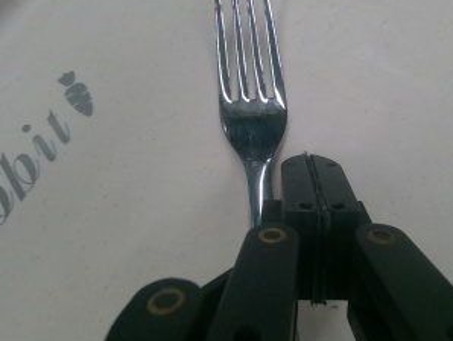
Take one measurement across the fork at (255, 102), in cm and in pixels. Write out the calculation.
True size ≈ 2.4 cm
Endpoints: (219, 105), (284, 101)
Size in pixels = √((284 - 219)² + (105 - 101)²) = 65 px
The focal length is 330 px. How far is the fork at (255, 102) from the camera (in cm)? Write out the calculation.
Depth = focal length × true size / size in pixels = 330 × 2.4 / 65 = 12.2 cm
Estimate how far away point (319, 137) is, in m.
0.120
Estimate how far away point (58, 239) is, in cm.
11.0
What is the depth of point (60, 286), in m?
0.107
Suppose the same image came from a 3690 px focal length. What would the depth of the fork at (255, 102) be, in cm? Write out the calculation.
Depth = focal length × true size / size in pixels = 3690 × 2.4 / 65 = 136.2 cm
